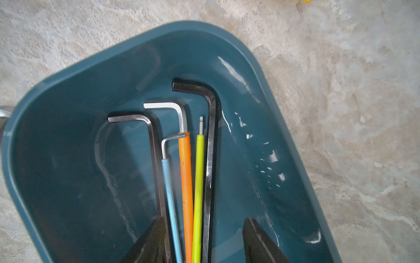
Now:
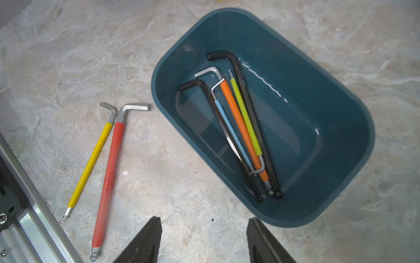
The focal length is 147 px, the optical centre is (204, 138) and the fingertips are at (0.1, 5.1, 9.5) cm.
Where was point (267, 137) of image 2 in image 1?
[218, 236]
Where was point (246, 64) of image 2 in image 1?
[227, 120]
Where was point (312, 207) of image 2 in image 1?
out of view
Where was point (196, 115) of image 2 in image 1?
[128, 167]
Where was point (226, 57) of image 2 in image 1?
[202, 96]
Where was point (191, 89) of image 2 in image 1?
[132, 125]
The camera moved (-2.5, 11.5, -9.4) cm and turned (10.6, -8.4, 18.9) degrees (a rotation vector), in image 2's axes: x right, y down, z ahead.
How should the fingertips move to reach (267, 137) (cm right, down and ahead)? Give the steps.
In image 1: (218, 236)
Lens distortion: small
With the camera's turn undone = (218, 236) rotated by (-10.6, 8.4, -18.9) degrees = (287, 270)
Parallax in y = 270 - 137 = 133 px
Pixels from centre = 270 - 138 = 132 px
Depth = (focal length * move down - pixels from centre * move ahead) / parallax = (147 * 11.5 - 132 * (-9.4)) / 133 = (1690.5 - (-1240.8)) / 133 = 2931.3 / 133 = 22.0 cm
Right of the camera = (x - centre x) * depth / focal length = (267 - 204) * 22.0 / 147 = 9.4 cm
Down from the camera = (y - centre y) * depth / focal length = (137 - 138) * 22.0 / 147 = -0.1 cm
From the fingertips = (right, down, depth) - fingertips = (9.4, -0.1, 22.0) - (0.1, 5.1, 9.5) = (9.3, -5.2, 12.5) cm
Between the fingers? no
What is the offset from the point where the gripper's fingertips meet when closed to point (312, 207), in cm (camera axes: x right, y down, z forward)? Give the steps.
In image 1: out of view, so can't triangulate
Depth by eye ≈ 15.5 cm
Right of the camera ≈ 11.4 cm
Down from the camera ≈ 6.7 cm
From the fingertips = (right, down, depth) - fingertips = (11.4, 6.7, 15.5) - (0.1, 5.1, 9.5) = (11.3, 1.6, 6.0) cm
Between the fingers? no
